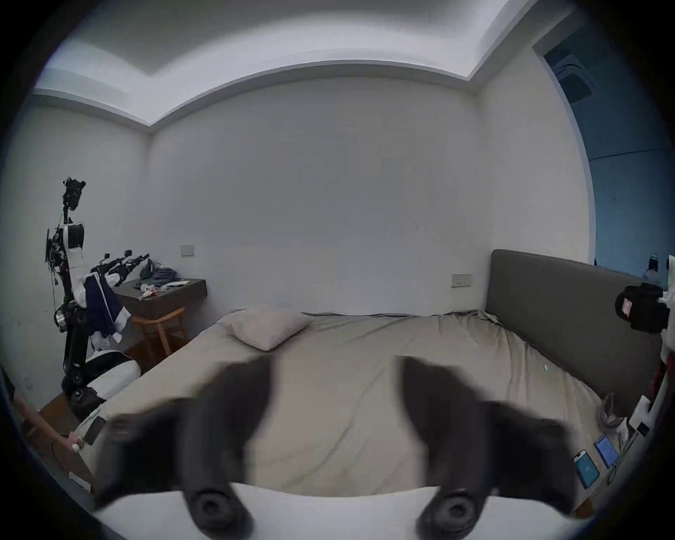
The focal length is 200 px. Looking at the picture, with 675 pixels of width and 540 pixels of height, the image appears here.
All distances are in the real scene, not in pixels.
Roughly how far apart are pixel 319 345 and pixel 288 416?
0.476m

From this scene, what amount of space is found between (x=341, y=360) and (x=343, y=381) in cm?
14.3

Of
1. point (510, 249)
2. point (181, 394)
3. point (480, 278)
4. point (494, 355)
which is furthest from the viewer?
point (480, 278)

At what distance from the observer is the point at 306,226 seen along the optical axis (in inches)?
51.93

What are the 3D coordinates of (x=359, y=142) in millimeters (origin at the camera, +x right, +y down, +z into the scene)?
(147, -869, 1192)

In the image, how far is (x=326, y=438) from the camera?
1.474ft

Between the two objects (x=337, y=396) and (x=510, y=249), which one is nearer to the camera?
(x=337, y=396)

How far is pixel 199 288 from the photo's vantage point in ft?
4.500

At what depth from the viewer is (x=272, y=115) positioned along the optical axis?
118.5cm

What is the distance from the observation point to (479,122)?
1.058m

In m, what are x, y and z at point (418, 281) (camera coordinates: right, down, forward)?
(0.568, 0.081, 1.332)

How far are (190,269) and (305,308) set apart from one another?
1.081m

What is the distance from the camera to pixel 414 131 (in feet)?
3.752

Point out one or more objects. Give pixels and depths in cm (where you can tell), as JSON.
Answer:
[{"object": "pillow", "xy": [268, 330], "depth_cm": 93.0}, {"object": "robot stand", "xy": [72, 292]}, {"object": "desk", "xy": [163, 297], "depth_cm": 98.5}]

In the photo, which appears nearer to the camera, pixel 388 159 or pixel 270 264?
pixel 388 159

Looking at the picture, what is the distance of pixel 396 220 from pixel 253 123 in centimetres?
132.6

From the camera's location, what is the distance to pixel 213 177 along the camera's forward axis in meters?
1.296

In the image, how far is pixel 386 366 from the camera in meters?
0.800
